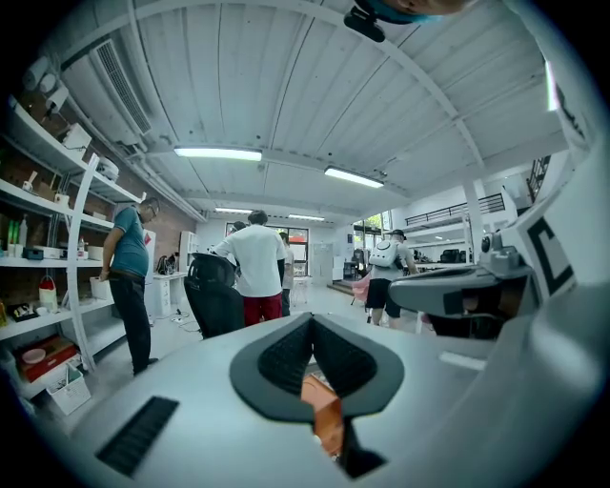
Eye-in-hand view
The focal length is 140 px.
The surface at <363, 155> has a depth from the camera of 2.15 metres.
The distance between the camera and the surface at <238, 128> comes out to 1.60 metres.
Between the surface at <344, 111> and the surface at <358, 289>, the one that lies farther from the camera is the surface at <358, 289>.
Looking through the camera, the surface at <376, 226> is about 5.87 metres away.
